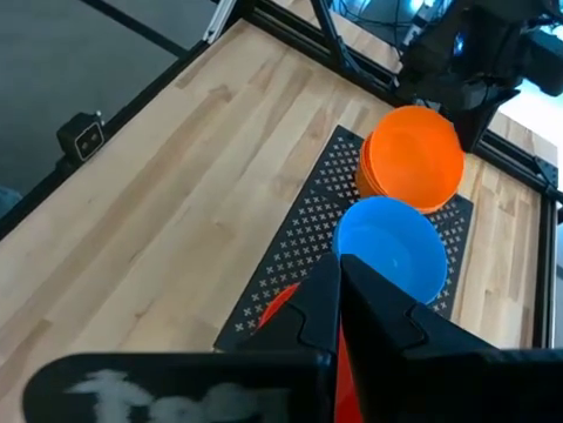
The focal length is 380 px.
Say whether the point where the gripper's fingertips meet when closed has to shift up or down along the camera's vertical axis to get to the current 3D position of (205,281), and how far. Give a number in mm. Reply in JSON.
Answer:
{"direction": "down", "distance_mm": 72}

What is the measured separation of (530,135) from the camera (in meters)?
0.855

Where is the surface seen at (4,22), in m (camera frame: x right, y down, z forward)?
(-1.142, -0.779, 1.665)

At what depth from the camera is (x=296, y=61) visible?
0.758 meters

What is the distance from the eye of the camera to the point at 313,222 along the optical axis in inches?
16.97

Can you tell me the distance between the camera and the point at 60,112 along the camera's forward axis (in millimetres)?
1535

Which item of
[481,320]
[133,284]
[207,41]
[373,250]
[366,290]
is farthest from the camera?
[207,41]

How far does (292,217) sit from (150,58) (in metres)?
1.649

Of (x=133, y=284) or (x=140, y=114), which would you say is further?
(x=140, y=114)

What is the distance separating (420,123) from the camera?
17.53 inches

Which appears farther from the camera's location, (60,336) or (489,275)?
(489,275)

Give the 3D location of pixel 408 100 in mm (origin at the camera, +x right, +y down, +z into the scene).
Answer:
(258, -224, 756)

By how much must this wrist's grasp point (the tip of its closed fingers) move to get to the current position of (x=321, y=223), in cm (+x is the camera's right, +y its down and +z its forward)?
(2.7, -0.4, 32.5)

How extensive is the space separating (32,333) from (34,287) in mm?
52

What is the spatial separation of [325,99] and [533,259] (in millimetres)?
490

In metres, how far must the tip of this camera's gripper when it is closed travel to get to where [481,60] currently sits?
0.340

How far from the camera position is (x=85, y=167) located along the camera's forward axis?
539 millimetres

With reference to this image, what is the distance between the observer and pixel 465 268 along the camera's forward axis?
0.622 meters

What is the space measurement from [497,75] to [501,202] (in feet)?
1.480

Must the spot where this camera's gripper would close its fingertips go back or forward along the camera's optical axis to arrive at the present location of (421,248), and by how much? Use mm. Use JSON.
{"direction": "forward", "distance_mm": 281}

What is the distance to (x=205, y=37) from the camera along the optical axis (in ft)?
2.352

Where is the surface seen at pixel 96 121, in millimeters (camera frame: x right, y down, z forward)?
(-241, -118, 520)

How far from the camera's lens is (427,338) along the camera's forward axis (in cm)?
6.1

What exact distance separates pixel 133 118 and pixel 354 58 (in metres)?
0.465

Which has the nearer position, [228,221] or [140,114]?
[228,221]

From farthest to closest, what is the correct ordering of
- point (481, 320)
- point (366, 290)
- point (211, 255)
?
1. point (481, 320)
2. point (211, 255)
3. point (366, 290)

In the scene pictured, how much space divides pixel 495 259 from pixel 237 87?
0.548m
